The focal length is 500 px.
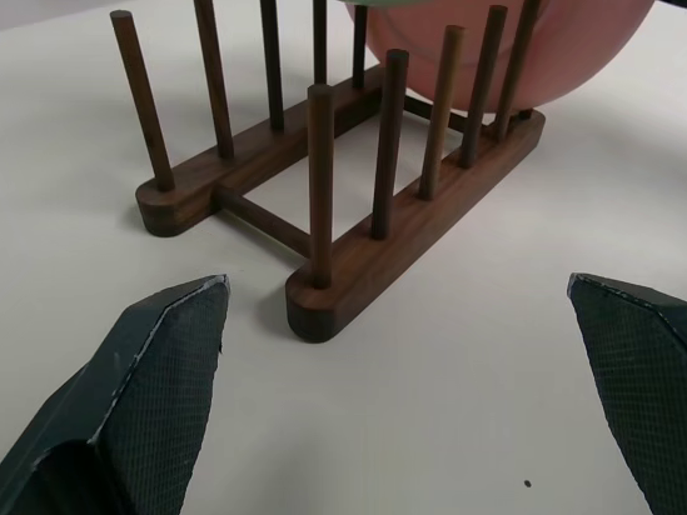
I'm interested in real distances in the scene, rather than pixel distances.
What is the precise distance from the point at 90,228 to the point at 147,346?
18.9cm

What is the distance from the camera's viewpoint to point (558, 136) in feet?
1.025

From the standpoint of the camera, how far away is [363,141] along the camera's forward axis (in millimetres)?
300

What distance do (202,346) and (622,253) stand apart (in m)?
0.214

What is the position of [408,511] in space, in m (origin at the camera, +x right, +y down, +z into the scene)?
(0.019, 0.073, 0.142)

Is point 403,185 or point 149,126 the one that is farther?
point 403,185

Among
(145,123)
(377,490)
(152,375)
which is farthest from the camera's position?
(145,123)

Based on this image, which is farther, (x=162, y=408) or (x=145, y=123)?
(x=145, y=123)

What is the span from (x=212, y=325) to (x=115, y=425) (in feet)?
0.113

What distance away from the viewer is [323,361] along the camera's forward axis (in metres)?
0.183

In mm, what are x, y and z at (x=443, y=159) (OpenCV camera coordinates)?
(53, -52, 259)

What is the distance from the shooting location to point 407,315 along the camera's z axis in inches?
7.91

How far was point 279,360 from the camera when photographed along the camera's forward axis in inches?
7.18

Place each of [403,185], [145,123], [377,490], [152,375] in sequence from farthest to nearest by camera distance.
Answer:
[403,185] → [145,123] → [377,490] → [152,375]

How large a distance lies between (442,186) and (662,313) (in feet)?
0.560

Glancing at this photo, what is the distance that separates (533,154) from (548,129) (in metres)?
0.036

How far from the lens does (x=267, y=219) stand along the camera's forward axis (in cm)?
22.4

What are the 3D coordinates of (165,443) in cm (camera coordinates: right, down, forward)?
(-2.5, 2.6, 7.1)

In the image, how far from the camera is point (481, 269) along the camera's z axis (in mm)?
223

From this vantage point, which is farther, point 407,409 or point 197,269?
point 197,269

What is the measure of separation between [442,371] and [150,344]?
0.431ft

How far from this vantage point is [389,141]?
0.178 metres

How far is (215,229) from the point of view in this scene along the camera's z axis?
23.6 cm
